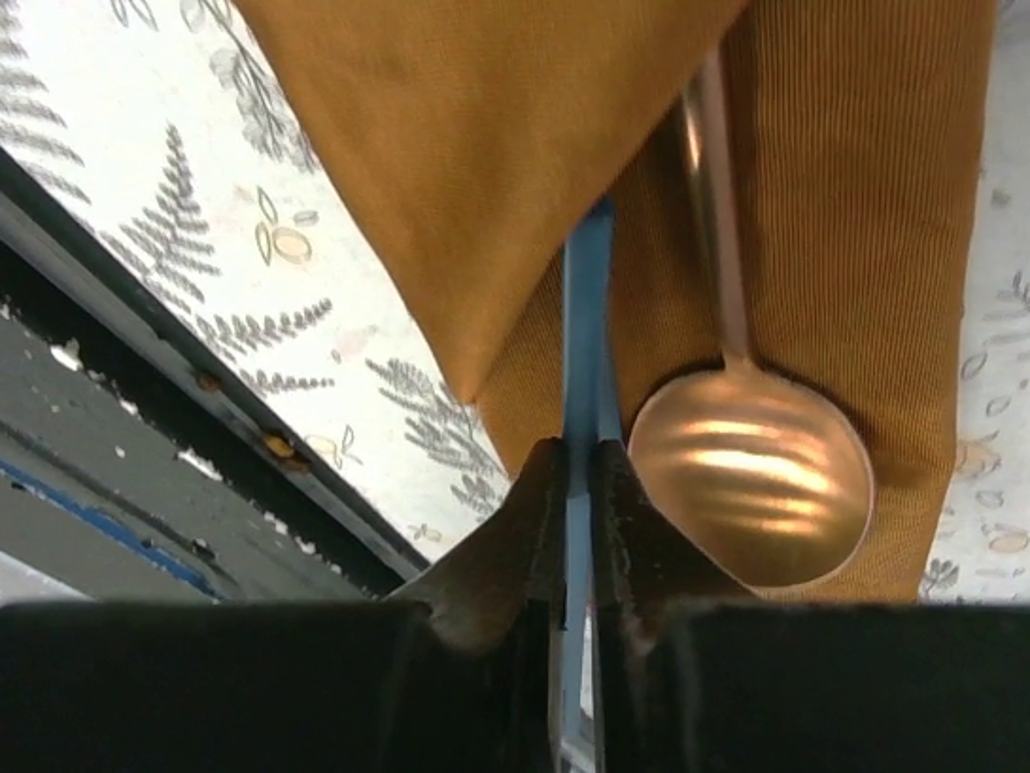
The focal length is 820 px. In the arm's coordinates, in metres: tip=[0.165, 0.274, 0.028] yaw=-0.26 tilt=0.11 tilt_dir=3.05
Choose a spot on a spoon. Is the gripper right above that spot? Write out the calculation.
Spoon: at (751, 460)
Going straight down, the gripper lands at: (593, 350)
Gap right in the image ≈ 0.032 m
Gap up in the image ≈ -0.003 m
Image right, in the arm's axes = (cos(yaw), sin(yaw)) = (cos(-0.26), sin(-0.26)) = (0.966, -0.257)
Image up, in the arm's axes = (-sin(yaw), cos(yaw)) = (0.257, 0.966)
Move = gap right · image right + gap up · image up = 0.032 · (0.966, -0.257) + (-0.003) · (0.257, 0.966) = (0.030, -0.011) m
Goal = tip + move = (0.165, 0.274) + (0.030, -0.011) = (0.195, 0.263) m
Distance to move = √(0.030² + (-0.011)²) = 0.032 m
Lined up (within 0.02 m)? 0.032 ≥ 0.02, so no
